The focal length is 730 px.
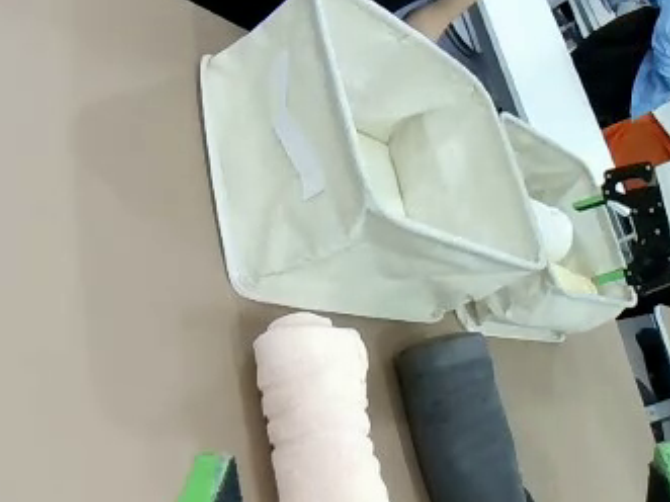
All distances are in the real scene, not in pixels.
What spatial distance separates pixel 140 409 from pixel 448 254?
257 millimetres

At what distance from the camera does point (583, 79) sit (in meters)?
2.123

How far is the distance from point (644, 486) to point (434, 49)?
75.6 centimetres

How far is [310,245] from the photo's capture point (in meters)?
0.509

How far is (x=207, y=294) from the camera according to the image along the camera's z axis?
50.7 cm

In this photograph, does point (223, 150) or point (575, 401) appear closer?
point (223, 150)

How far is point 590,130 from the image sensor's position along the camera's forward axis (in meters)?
1.712

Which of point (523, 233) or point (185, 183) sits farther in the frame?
point (523, 233)

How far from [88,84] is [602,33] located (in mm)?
1965

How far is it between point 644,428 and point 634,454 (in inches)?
4.16

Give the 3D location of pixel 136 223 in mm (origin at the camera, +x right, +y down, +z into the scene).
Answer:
(-134, -18, 483)

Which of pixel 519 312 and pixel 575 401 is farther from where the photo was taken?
pixel 575 401

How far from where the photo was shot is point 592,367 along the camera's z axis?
3.362 ft

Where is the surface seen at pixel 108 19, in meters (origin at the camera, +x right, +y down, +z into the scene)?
(-0.178, -0.177, 0.533)

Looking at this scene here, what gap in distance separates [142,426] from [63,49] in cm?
26.5

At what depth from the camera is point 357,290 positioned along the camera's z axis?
1.937ft

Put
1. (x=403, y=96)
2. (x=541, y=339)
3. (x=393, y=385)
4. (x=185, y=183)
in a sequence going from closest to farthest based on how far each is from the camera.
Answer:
(x=185, y=183) → (x=393, y=385) → (x=403, y=96) → (x=541, y=339)

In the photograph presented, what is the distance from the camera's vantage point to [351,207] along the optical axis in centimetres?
47.9

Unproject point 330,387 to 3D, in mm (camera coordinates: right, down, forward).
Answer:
(-4, 88, 468)

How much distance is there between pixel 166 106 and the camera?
21.68 inches

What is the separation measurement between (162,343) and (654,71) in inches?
76.06

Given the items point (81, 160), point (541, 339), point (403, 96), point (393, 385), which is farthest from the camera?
point (541, 339)

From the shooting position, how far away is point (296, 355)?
47.4 cm
